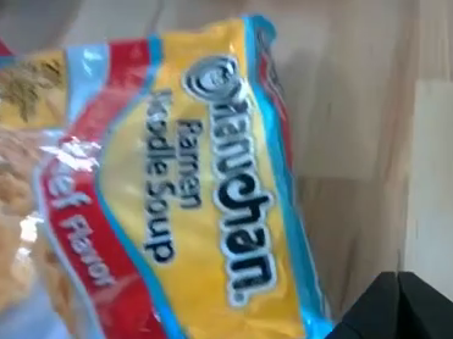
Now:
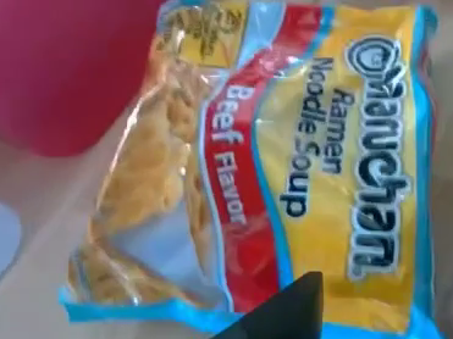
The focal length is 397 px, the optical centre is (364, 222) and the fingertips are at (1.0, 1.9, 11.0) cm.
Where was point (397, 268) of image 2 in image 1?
[277, 281]
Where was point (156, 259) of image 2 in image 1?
out of view
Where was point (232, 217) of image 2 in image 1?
[98, 281]
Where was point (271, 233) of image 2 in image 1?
[144, 285]
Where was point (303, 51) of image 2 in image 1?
[138, 89]
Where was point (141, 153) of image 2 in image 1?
out of view
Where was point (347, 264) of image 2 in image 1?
[227, 293]
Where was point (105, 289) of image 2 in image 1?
out of view
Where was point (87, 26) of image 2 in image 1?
out of view
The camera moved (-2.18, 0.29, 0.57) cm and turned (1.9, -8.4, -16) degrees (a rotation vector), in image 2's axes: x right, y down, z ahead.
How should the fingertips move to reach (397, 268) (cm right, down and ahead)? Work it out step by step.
Match in image 1: (277, 281)
Lens distortion: small
Without the rotation = (277, 281) rotated by (-1.9, 8.4, 16) degrees = (321, 275)
Parallax in x = 321 − 397 = -76 px
Pixels from centre = 321 − 364 = -43 px
Depth = (focal length × move right − pixels from centre × move ahead) ÷ parallax = (397 × (-2.18) − (-43) × 0.57) ÷ (-76) = (-865.46 − (-24.51)) ÷ (-76) = -840.95 ÷ (-76) = 11.1 cm
Right of the camera = (x − centre x) × depth ÷ focal length = (397 − 364) × 11.1 ÷ 397 = 0.9 cm
Down from the camera = (y − centre y) × depth ÷ focal length = (268 − 222) × 11.1 ÷ 397 = 1.3 cm
Offset = (right, down, depth) − fingertips = (0.9, 1.3, 11.1) − (1.0, 1.9, 11.0) = (-0.1, -0.6, 0.1) cm
Would closing now pinch that exact spot? yes
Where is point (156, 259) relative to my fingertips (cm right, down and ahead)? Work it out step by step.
Match in image 1: out of view, so can't triangulate
Depth by eye ≈ 11.2 cm
Right of the camera = (x − centre x) × depth ÷ focal length = (156 − 364) × 11.2 ÷ 397 = -5.9 cm
Down from the camera = (y − centre y) × depth ÷ focal length = (259 − 222) × 11.2 ÷ 397 = 1.0 cm
Offset = (right, down, depth) − fingertips = (-5.9, 1.0, 11.2) − (1.0, 1.9, 11.0) = (-6.9, -0.9, 0.2) cm
Would closing now pinch that exact spot? no
